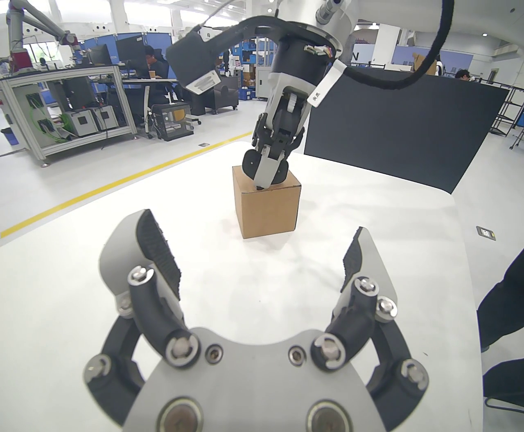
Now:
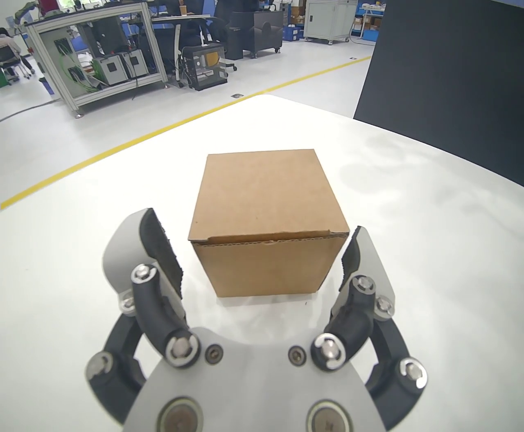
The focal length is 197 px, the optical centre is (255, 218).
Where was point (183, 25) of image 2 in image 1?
[151, 86]
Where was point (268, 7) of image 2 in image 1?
[224, 73]
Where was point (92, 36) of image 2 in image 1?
[63, 92]
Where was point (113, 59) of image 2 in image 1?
[84, 114]
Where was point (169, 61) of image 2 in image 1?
[138, 116]
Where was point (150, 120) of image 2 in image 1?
[121, 167]
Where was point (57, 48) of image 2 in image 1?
[29, 102]
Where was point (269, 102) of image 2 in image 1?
[244, 146]
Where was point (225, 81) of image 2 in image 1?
[191, 133]
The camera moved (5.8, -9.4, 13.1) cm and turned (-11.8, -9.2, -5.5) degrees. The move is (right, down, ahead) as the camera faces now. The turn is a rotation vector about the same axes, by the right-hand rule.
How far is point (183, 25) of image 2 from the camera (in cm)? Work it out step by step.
Match in image 1: (151, 86)
Lens distortion: too large to triangulate
Depth by eye ≈ 235.9 cm
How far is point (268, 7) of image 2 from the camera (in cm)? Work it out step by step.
Match in image 1: (224, 73)
Lens distortion: too large to triangulate
Depth by eye ≈ 375.8 cm
